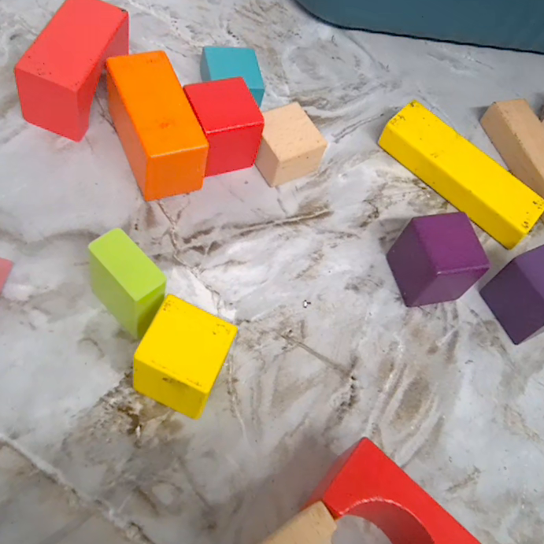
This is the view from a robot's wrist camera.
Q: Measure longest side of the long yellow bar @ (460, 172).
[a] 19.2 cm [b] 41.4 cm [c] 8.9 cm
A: [c]
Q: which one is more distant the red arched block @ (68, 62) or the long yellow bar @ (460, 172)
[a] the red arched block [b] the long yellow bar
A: [b]
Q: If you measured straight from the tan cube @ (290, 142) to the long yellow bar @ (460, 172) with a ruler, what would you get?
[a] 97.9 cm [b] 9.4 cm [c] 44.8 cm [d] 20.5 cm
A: [b]
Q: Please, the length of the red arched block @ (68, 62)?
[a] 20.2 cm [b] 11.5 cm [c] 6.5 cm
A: [c]
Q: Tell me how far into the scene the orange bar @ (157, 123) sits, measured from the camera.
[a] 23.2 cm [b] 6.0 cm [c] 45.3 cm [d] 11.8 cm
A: [a]
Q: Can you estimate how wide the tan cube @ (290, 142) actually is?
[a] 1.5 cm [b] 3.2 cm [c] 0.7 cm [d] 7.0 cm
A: [b]
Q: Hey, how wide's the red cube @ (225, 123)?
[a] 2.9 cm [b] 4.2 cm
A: [a]
